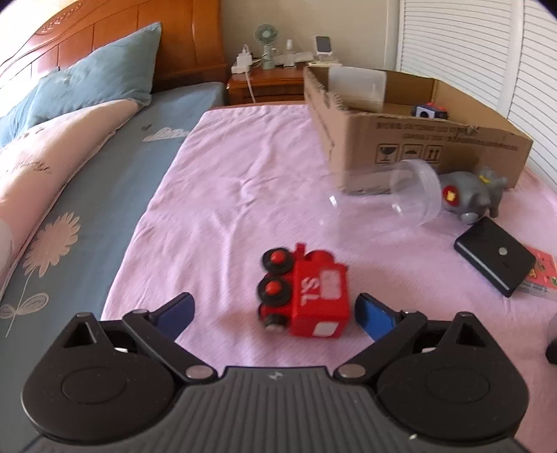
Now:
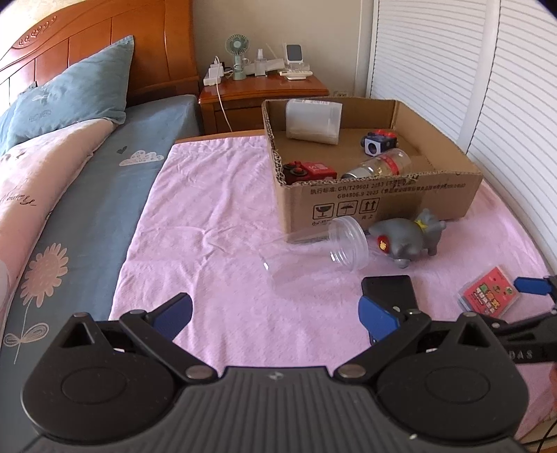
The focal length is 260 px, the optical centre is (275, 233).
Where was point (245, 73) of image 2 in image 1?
[274, 63]
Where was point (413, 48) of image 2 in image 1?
[441, 42]
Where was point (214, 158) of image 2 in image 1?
[251, 121]
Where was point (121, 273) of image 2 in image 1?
[139, 225]
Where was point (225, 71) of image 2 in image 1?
[254, 61]
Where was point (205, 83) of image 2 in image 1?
[234, 70]
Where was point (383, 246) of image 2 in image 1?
[451, 196]
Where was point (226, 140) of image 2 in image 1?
[263, 107]
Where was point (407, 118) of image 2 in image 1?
[447, 96]
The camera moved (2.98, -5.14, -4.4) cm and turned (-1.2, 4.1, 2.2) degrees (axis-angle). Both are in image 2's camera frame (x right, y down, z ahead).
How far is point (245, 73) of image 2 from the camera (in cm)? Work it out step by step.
In image 1: (274, 63)
Lens distortion: too large to triangulate
Depth ≈ 96.1 cm
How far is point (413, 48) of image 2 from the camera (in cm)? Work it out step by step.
In image 1: (441, 42)
Lens distortion: too large to triangulate
Depth ≈ 69.2 cm
